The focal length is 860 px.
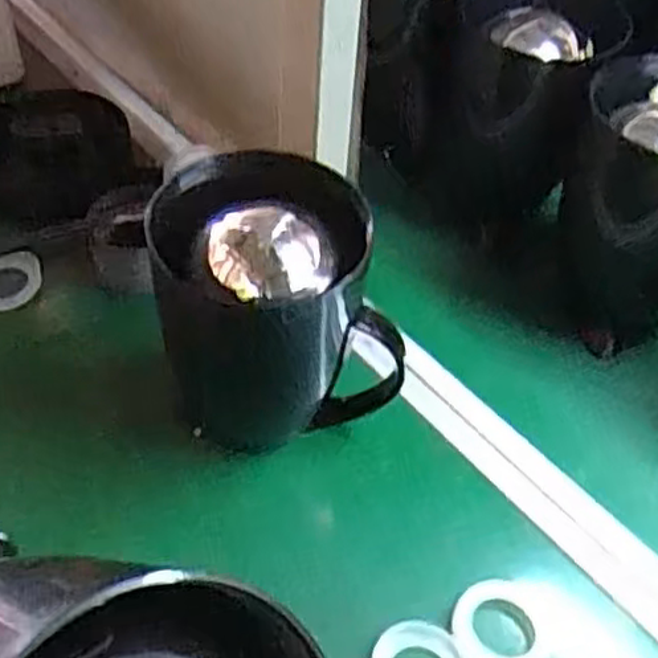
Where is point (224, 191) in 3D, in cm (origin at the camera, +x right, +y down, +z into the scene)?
(-6.6, -8.7, 53.5)

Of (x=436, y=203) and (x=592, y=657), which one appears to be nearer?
(x=592, y=657)

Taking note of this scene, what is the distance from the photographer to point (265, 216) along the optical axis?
20.36 inches

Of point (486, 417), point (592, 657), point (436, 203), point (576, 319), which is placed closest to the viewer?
point (592, 657)

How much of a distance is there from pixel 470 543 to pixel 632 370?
205mm

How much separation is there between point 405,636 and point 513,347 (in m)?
0.279

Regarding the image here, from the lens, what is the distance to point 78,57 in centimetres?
93.0

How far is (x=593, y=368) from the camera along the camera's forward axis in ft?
2.328

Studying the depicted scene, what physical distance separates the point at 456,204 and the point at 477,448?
0.240m

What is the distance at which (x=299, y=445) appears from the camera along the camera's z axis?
61.6 centimetres

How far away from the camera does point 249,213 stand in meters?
0.518

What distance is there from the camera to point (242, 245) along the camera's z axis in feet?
1.684

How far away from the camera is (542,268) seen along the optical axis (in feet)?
2.300

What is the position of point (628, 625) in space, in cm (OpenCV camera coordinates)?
(18.6, 18.5, 56.3)

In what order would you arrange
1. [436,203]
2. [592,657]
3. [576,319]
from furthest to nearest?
1. [436,203]
2. [576,319]
3. [592,657]

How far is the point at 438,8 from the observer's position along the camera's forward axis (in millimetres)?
729

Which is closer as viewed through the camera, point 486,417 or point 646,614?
point 646,614

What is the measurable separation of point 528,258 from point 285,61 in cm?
39.4

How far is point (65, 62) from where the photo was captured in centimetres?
94.4

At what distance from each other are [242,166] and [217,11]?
41.0 centimetres

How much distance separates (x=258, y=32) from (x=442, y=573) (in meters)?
0.579

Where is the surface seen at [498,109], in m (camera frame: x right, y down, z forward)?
(0.144, -0.189, 0.744)

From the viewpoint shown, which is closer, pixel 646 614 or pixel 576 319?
pixel 646 614
